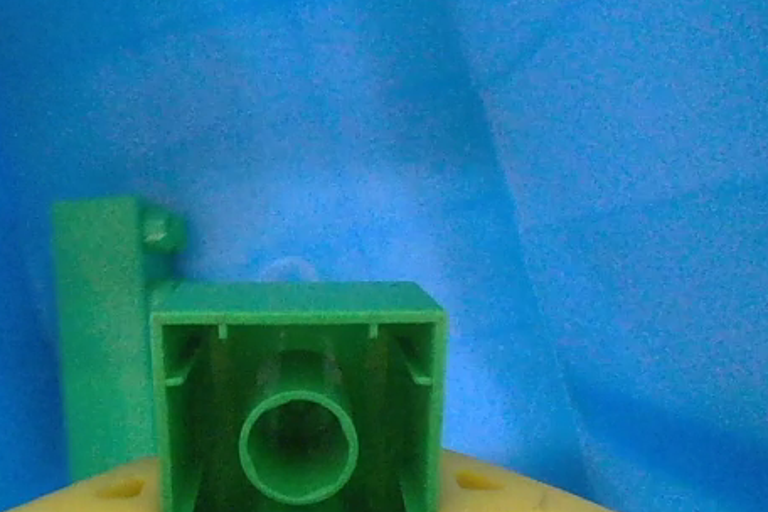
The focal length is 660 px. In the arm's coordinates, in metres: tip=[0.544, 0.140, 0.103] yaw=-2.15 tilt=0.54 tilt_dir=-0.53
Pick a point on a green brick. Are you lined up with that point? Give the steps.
Green brick: at (300, 389)
Where the gripper would land: (297, 487)
Gap right in the image ~ 0.001 m
Gap up in the image ~ 0.016 m
Image right, in the arm's axes = (cos(yaw), sin(yaw)) = (cos(-2.15), sin(-2.15)) = (-0.547, -0.837)
Image up, in the arm's axes = (-sin(yaw), cos(yaw)) = (0.837, -0.547)
Move = gap right * image right + gap up * image up = 0.001 * (-0.547, -0.837) + 0.016 * (0.837, -0.547) = (0.013, -0.010) m
New position = tip + move = (0.544, 0.140) + (0.013, -0.010) = (0.557, 0.130) m
Distance to move = sqrt(0.013**2 + (-0.010)**2) = 0.016 m
Lined up (within 0.02 m)? 0.016 < 0.02, so yes
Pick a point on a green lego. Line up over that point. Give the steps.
Green lego: at (113, 245)
Where the gripper would land: (297, 487)
Gap right in the image ~ -0.040 m
Gap up in the image ~ 0.039 m
Image right, in the arm's axes = (cos(yaw), sin(yaw)) = (cos(-2.15), sin(-2.15)) = (-0.547, -0.837)
Image up, in the arm's axes = (-sin(yaw), cos(yaw)) = (0.837, -0.547)
Move = gap right * image right + gap up * image up = -0.040 * (-0.547, -0.837) + 0.039 * (0.837, -0.547) = (0.055, 0.012) m
New position = tip + move = (0.544, 0.140) + (0.055, 0.012) = (0.599, 0.152) m
Distance to move = sqrt(0.055**2 + 0.012**2) = 0.056 m
Already lined up (within 0.02 m)? 0.056 >= 0.02, so no
